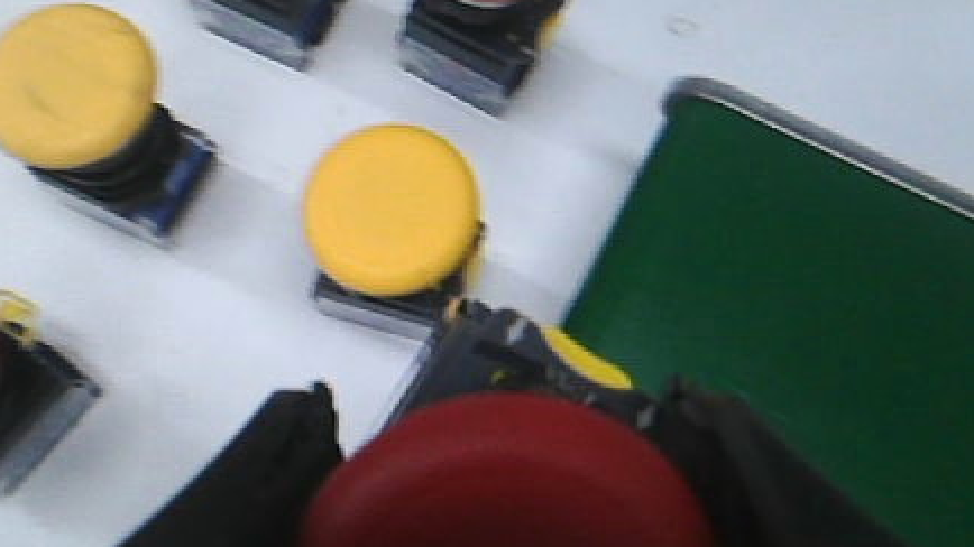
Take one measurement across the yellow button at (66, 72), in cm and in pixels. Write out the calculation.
Physical span ≈ 3.6 cm
Edge pixels: (66, 5), (66, 167)
Span in the image = 167 − 5 = 162 px
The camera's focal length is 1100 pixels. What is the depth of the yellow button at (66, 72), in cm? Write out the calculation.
Distance from the camera = focal length × physical span / span in the image = 1100 × 3.6 / 162 = 24.4 cm
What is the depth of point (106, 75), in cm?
23.7
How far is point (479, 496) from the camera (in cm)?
9.7
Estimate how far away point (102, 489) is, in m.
0.28
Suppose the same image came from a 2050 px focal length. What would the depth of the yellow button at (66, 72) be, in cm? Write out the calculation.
Distance from the camera = focal length × physical span / span in the image = 2050 × 3.6 / 162 = 45.6 cm
